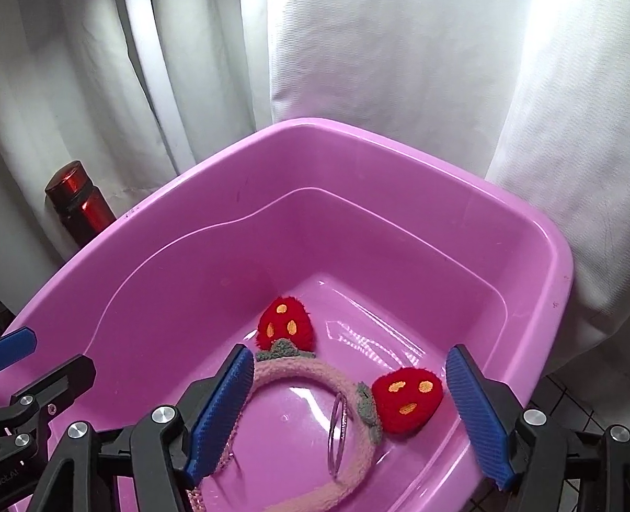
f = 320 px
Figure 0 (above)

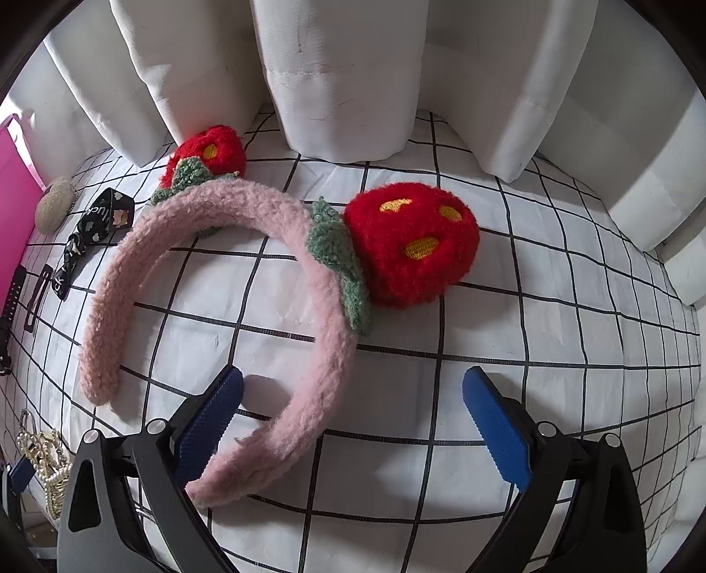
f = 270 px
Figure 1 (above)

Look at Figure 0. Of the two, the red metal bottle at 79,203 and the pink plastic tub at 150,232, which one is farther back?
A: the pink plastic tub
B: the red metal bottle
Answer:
B
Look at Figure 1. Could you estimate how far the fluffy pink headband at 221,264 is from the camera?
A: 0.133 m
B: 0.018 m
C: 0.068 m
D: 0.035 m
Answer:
A
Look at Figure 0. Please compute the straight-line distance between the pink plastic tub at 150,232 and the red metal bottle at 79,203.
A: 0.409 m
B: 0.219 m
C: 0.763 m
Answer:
B
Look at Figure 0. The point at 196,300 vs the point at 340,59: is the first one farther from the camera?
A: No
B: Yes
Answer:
B
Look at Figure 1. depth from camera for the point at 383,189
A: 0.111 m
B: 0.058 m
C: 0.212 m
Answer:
A
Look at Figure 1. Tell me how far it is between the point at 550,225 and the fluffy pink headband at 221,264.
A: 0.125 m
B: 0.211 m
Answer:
B
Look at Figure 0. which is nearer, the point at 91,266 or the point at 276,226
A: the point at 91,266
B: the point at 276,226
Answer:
A
